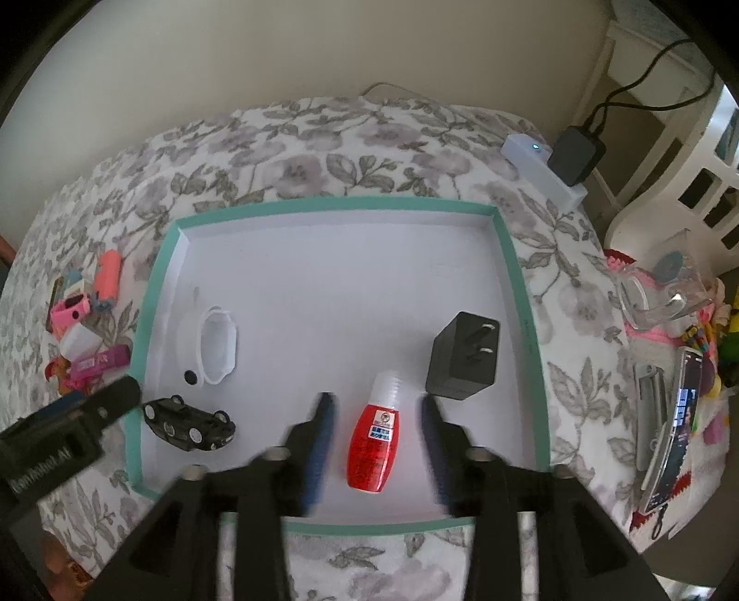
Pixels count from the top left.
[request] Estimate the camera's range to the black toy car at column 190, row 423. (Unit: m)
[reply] 0.142 metres
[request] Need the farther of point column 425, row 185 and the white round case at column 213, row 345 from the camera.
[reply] point column 425, row 185
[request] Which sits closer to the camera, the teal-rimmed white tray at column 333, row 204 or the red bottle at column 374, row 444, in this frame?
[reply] the red bottle
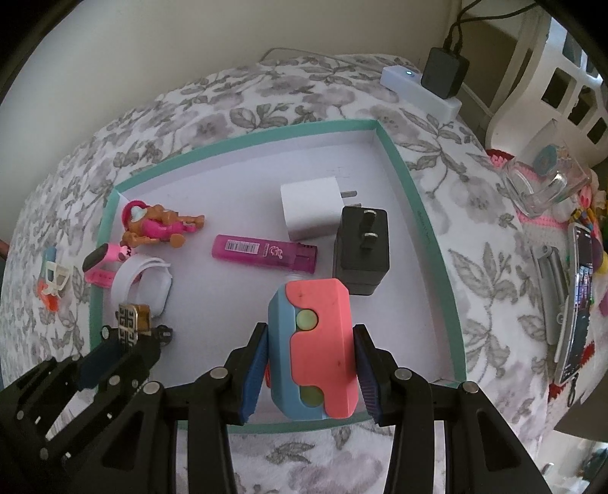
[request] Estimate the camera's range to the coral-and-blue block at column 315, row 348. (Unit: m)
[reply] 0.102 metres
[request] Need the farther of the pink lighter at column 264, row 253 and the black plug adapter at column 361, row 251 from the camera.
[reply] the pink lighter
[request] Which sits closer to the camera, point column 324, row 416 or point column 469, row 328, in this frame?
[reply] point column 324, row 416
